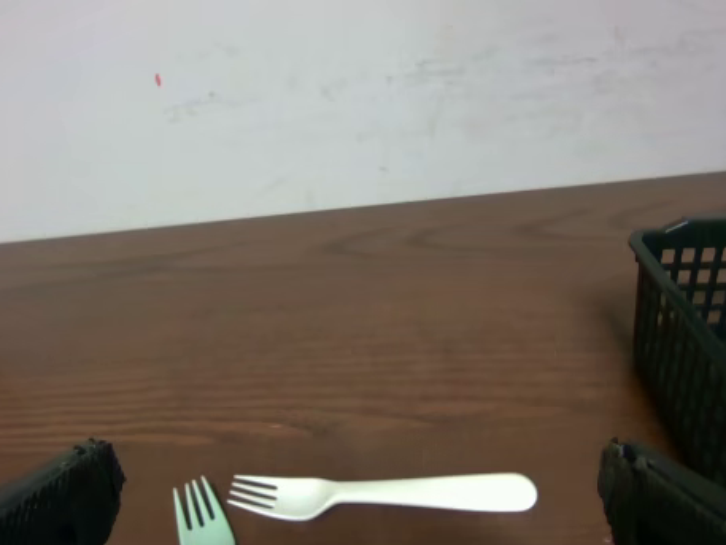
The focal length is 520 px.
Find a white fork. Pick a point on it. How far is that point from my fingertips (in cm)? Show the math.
Where the fingertips would meet: pixel (350, 469), depth ≈ 9.5 cm
White fork: pixel (383, 494), depth ≈ 27.6 cm
Ahead = object depth - fingertip depth = 27.6 - 9.5 = 18.1 cm
Right of the fingertips ≈ 1.6 cm
Down from the fingertips ≈ 7.8 cm
Straight-line distance = √(ahead² + right² + down²) = √(18.1² + 1.6² + 7.8²) = 19.8 cm
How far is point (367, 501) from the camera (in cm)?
27.5
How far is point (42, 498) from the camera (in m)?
0.077
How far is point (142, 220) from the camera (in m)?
0.604
